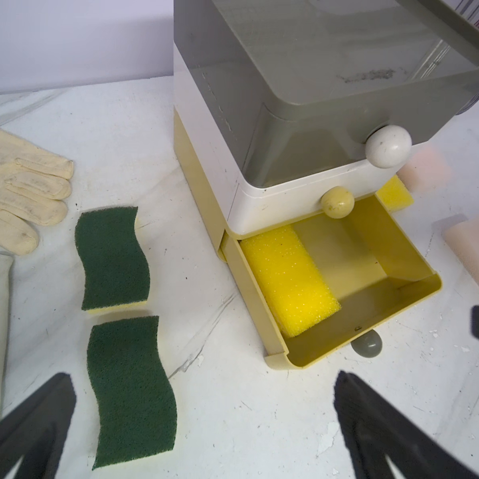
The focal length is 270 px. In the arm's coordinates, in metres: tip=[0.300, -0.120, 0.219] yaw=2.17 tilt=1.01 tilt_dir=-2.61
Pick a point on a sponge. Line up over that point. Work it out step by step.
Sponge: at (114, 260)
Where the gripper would land: (188, 399)
Offset right in the image ≈ -0.086 m
Offset up in the image ≈ 0.126 m
Image right, in the arm's axes = (cos(yaw), sin(yaw)) = (cos(2.17), sin(2.17)) = (-0.564, 0.826)
Image up, in the arm's axes = (-sin(yaw), cos(yaw)) = (-0.826, -0.564)
Move = offset right · image right + offset up · image up = -0.086 · (-0.564, 0.826) + 0.126 · (-0.826, -0.564) = (-0.056, -0.142) m
New position = tip + move = (0.300, -0.120) + (-0.056, -0.142) = (0.244, -0.262) m
Length of the move = √((-0.056)² + (-0.142)²) = 0.153 m
Lined up before the move (within 0.02 m)? 0.153 ≥ 0.02, so no
